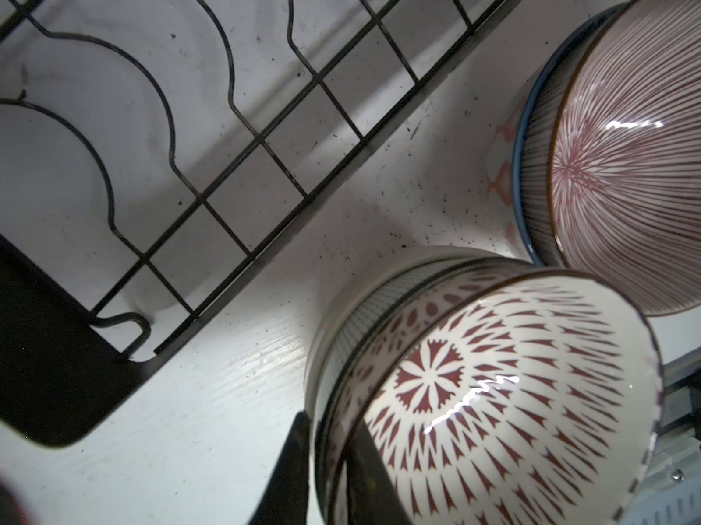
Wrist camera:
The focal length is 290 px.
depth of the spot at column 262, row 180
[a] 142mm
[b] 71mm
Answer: [a]
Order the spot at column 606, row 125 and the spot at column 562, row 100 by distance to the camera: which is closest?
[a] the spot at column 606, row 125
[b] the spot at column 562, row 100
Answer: [b]
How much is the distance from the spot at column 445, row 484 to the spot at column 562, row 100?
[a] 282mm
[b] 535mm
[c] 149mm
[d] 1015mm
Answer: [c]
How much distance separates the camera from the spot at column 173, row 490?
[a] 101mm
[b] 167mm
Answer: [b]
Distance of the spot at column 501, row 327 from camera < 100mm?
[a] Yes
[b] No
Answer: [b]
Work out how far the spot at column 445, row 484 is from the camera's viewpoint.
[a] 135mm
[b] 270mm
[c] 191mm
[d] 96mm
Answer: [a]
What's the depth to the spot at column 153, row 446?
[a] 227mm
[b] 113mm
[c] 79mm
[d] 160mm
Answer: [d]
